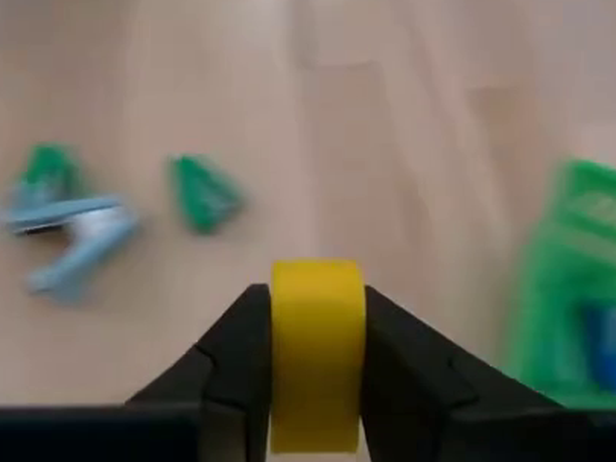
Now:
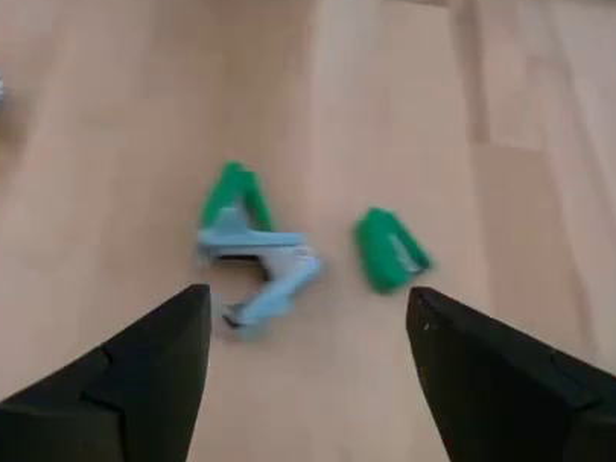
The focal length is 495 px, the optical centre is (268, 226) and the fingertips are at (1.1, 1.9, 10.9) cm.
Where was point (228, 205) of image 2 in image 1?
[34, 185]
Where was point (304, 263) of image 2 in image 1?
[114, 222]
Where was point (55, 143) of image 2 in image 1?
out of view
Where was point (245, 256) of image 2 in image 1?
[50, 227]
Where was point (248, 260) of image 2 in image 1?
[55, 230]
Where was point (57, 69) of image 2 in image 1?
out of view
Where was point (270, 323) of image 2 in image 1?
[83, 283]
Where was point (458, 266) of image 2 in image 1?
[278, 195]
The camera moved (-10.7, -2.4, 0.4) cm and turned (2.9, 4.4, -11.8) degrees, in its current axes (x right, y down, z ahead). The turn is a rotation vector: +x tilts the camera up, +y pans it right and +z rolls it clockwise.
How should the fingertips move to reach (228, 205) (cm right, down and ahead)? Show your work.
In image 1: (34, 185)
Lens distortion: small
Corrected for the turn = (34, 185) rotated by (-2.9, -4.4, 11.8) degrees = (-1, 156)
Shift in x = -1 - 228 = -229 px
Pixels from centre = -1 - 268 = -269 px
Depth = (focal length · move right - pixels from centre · move ahead) / shift = (495 · (-10.7) - (-269) · 0.4) / (-229) = (-5296.5 - (-107.6)) / (-229) = -5188.9 / (-229) = 22.7 cm
Right of the camera = (x - centre x) · depth / focal length = (228 - 268) · 22.7 / 495 = -1.8 cm
Down from the camera = (y - centre y) · depth / focal length = (205 - 226) · 22.7 / 495 = -1.0 cm
From the fingertips = (right, down, depth) - fingertips = (-1.8, -1.0, 22.7) - (1.1, 1.9, 10.9) = (-2.9, -2.9, 11.8) cm
Between the fingers? no
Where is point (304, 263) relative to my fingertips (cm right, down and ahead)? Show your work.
In image 1: (114, 222)
Lens distortion: small
Corrected for the turn = (114, 222) rotated by (-2.9, -4.4, 11.8) degrees = (73, 211)
Shift in x = 73 - 304 = -231 px
Pixels from centre = 73 - 268 = -195 px
Depth = (focal length · move right - pixels from centre · move ahead) / shift = (495 · (-10.7) - (-195) · 0.4) / (-231) = (-5296.5 - (-78)) / (-231) = -5218.5 / (-231) = 22.6 cm
Right of the camera = (x - centre x) · depth / focal length = (304 - 268) · 22.6 / 495 = 1.6 cm
Down from the camera = (y - centre y) · depth / focal length = (263 - 226) · 22.6 / 495 = 1.7 cm
From the fingertips = (right, down, depth) - fingertips = (1.6, 1.7, 22.6) - (1.1, 1.9, 10.9) = (0.5, -0.2, 11.7) cm
Between the fingers? no
